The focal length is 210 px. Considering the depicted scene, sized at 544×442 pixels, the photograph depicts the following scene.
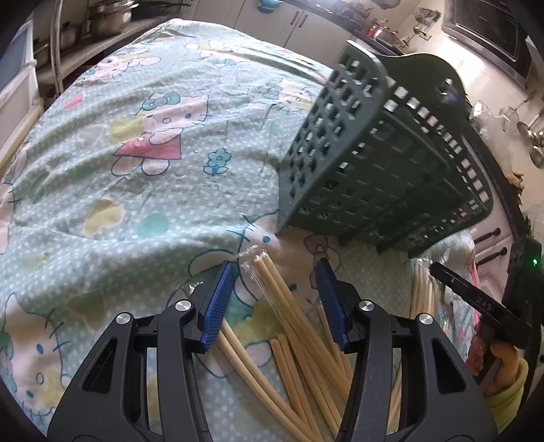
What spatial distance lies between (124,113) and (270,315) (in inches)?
8.09

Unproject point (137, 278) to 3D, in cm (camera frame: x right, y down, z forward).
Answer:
(-7.3, 3.3, 9.4)

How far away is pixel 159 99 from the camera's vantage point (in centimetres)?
16.2

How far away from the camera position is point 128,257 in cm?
8.9

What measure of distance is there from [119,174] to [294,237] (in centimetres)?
13.5

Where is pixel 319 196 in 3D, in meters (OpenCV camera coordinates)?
(0.027, -0.012, 0.118)

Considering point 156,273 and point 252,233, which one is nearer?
point 156,273

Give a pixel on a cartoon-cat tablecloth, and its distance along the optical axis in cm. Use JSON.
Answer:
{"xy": [135, 143], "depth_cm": 13.2}

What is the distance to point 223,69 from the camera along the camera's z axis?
22.9 centimetres

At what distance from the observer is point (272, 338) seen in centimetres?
11.1

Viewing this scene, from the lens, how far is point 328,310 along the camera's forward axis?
86 mm

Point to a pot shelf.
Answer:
(85, 55)

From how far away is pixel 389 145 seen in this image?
8.0 cm

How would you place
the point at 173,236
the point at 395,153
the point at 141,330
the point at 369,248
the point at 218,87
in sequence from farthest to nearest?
the point at 218,87
the point at 369,248
the point at 173,236
the point at 395,153
the point at 141,330

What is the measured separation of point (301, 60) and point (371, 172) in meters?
0.422

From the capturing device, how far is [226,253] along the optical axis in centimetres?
12.0

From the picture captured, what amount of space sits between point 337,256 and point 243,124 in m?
0.145

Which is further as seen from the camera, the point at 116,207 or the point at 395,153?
the point at 116,207

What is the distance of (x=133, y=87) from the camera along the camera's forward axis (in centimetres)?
15.7

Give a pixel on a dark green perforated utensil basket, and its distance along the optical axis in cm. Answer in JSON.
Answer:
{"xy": [374, 169], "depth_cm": 9.5}
